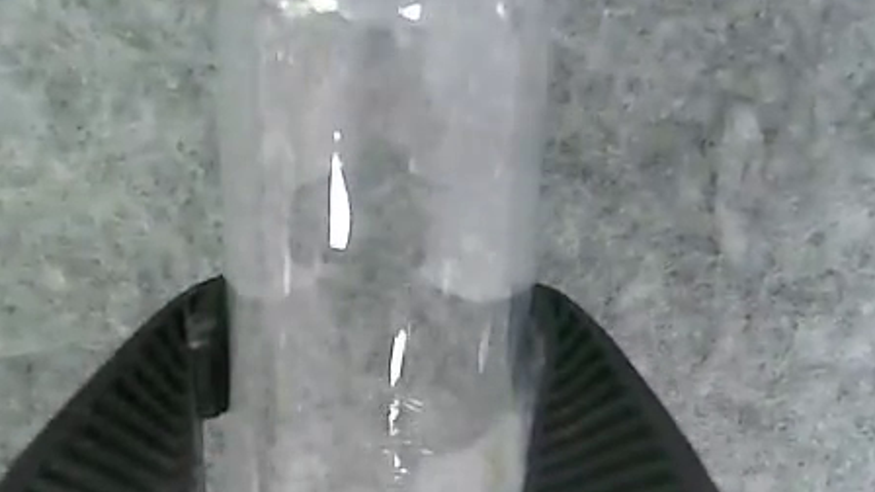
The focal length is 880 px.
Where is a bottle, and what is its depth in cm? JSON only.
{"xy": [383, 43], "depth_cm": 13.3}
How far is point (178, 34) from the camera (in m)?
0.139
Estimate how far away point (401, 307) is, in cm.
14.2
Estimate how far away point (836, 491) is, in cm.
18.2
